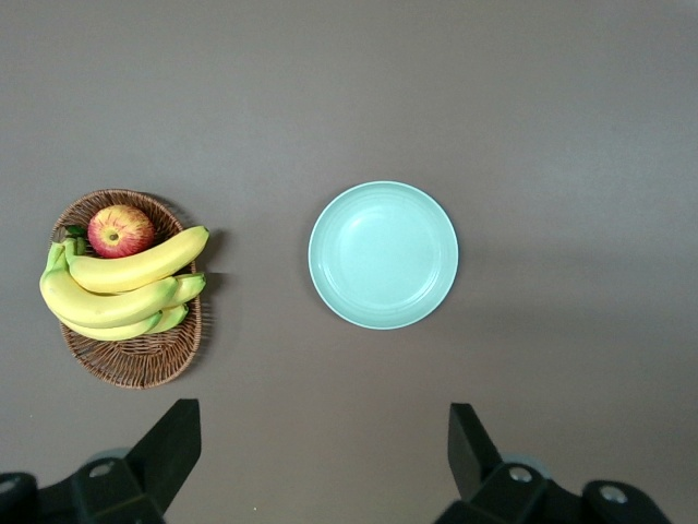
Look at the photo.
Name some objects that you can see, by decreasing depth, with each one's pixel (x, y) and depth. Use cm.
1. brown wicker basket: [151, 360], 61.1 cm
2. turquoise plate: [383, 254], 58.1 cm
3. yellow banana: [171, 317], 55.7 cm
4. yellow banana: [190, 286], 54.4 cm
5. yellow banana: [129, 331], 53.0 cm
6. red apple: [120, 230], 52.8 cm
7. yellow banana: [159, 262], 51.8 cm
8. yellow banana: [61, 294], 51.5 cm

